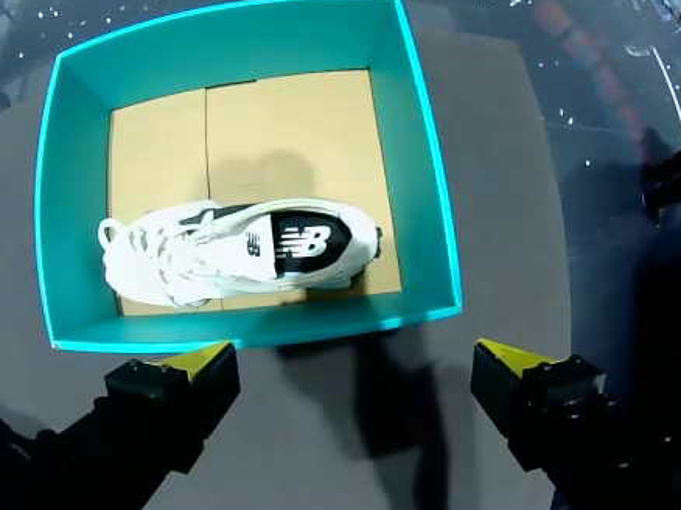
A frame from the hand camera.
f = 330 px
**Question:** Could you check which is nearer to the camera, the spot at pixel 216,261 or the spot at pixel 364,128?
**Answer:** spot at pixel 216,261

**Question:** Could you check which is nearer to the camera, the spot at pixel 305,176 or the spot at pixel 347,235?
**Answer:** spot at pixel 347,235

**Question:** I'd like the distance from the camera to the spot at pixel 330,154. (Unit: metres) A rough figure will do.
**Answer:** 0.37

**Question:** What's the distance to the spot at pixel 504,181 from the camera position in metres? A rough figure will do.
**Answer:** 0.41

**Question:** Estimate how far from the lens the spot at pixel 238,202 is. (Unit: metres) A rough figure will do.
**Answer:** 0.36

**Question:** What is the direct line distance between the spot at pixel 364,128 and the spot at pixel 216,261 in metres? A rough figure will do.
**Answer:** 0.24

